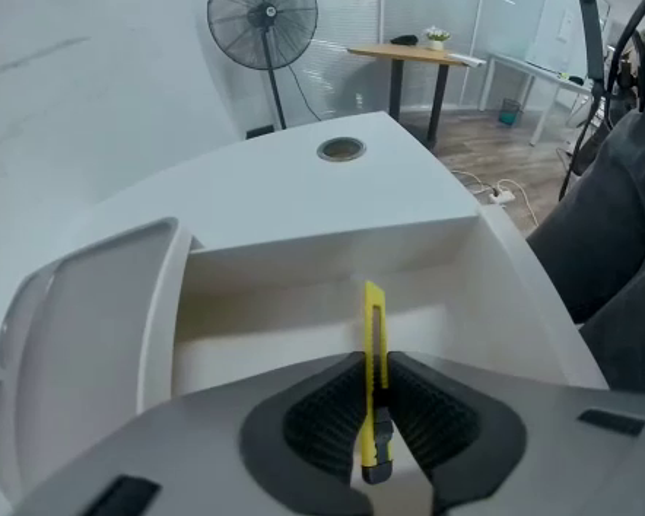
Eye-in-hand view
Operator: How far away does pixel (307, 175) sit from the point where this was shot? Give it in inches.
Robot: 11.1
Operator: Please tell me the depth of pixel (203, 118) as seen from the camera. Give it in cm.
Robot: 102.6
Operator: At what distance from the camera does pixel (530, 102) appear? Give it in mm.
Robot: 1851
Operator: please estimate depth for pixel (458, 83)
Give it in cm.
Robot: 179.8
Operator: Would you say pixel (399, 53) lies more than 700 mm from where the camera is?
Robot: yes
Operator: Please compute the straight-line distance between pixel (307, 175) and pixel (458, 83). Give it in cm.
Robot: 291.2
